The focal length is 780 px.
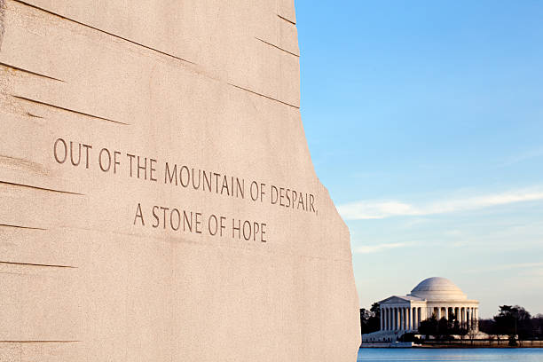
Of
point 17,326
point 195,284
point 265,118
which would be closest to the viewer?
point 17,326

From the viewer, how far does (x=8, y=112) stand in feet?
19.1

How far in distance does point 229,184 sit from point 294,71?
6.73 ft

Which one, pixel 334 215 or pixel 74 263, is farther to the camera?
pixel 334 215

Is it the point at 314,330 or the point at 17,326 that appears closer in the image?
the point at 17,326

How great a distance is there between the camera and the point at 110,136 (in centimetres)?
662

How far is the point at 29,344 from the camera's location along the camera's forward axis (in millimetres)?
5738

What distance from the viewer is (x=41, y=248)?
5.89 m

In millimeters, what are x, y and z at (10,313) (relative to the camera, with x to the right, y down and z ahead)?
(-1882, 955, 5621)

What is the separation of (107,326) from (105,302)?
0.67 ft

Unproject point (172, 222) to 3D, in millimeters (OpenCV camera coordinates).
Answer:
(-899, 375, 7094)

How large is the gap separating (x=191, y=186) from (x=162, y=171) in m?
0.39

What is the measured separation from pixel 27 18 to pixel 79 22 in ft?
1.71

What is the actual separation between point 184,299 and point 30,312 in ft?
5.48

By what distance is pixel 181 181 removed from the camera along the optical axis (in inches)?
286

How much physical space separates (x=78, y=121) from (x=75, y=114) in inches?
2.7

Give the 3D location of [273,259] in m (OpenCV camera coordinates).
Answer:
(0.02, 0.84, 8.36)

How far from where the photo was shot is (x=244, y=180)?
8.15 meters

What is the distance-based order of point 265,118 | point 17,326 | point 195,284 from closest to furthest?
1. point 17,326
2. point 195,284
3. point 265,118

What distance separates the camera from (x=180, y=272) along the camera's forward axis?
23.2 feet

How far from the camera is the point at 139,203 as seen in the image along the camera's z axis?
6793 mm

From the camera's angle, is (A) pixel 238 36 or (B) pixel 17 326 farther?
(A) pixel 238 36

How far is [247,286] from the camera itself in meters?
7.93
